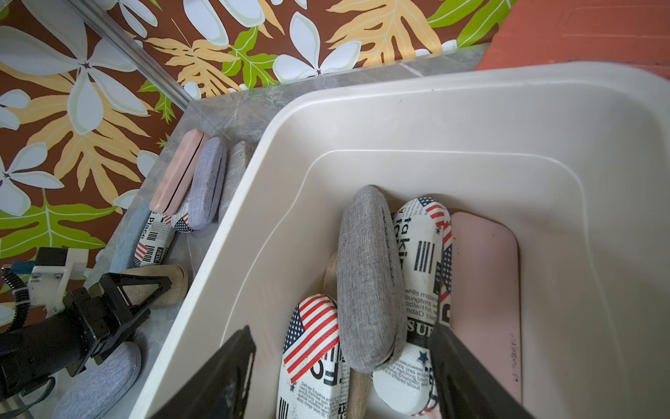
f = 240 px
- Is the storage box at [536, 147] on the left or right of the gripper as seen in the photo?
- Right.
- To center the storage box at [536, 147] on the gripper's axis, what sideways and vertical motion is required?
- 128 mm to the right / 54 mm up.
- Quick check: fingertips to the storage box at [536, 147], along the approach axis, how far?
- 88 mm.
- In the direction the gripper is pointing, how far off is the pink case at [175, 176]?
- 336 mm.
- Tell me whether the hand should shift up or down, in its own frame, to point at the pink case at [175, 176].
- Down.
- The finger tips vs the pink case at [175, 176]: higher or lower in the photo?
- Lower.
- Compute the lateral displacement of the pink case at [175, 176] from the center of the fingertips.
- 287 mm to the left.
